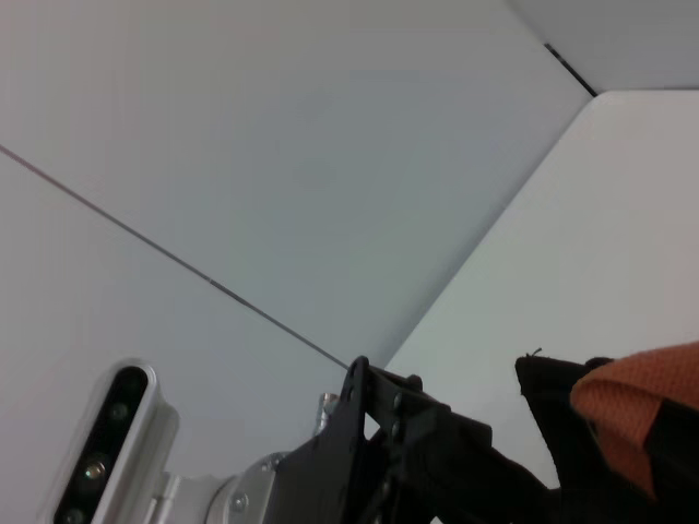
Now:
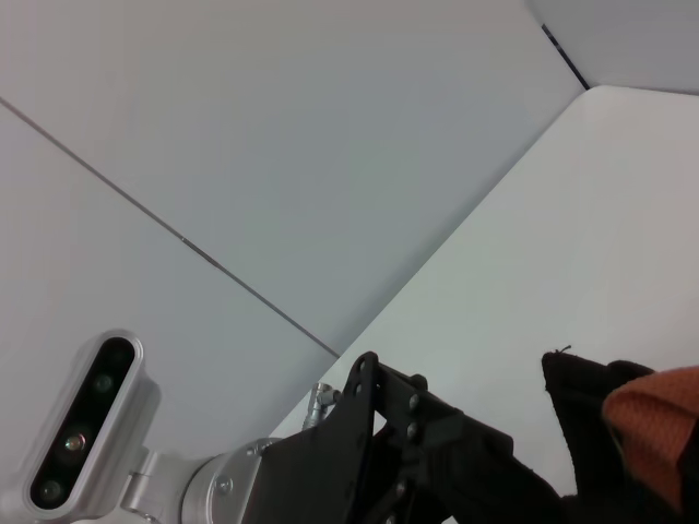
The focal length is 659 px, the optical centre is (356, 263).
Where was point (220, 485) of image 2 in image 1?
[235, 502]
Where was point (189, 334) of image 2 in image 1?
[223, 370]
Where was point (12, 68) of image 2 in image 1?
[39, 131]
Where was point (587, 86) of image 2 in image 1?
[594, 94]
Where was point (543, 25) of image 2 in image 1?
[542, 39]
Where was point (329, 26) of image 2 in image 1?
[332, 63]
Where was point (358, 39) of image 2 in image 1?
[361, 72]
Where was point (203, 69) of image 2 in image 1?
[216, 115]
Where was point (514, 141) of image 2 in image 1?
[526, 154]
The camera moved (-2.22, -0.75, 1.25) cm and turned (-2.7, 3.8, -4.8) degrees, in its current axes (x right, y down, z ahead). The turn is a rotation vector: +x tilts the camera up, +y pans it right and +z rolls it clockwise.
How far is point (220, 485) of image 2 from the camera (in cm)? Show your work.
In image 1: (235, 502)
Lens distortion: small
Without the rotation = (235, 502) rotated by (2.7, -3.8, 4.8) degrees = (173, 458)
Parallax in x = 173 - 220 = -47 px
Pixels from centre = 173 - 356 = -183 px
Depth = (focal length * move right - pixels from centre * move ahead) / parallax = (659 * (-2.22) - (-183) * 1.25) / (-47) = (-1462.98 - (-228.75)) / (-47) = -1234.23 / (-47) = 26.3 cm
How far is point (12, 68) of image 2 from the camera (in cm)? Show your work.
In image 1: (39, 131)
Lens distortion: small
Without the rotation = (39, 131) rotated by (2.7, -3.8, 4.8) degrees = (-7, 64)
Parallax in x = -7 - 12 = -19 px
Pixels from centre = -7 - 356 = -363 px
Depth = (focal length * move right - pixels from centre * move ahead) / parallax = (659 * (-2.22) - (-363) * 1.25) / (-19) = (-1462.98 - (-453.75)) / (-19) = -1009.23 / (-19) = 53.1 cm
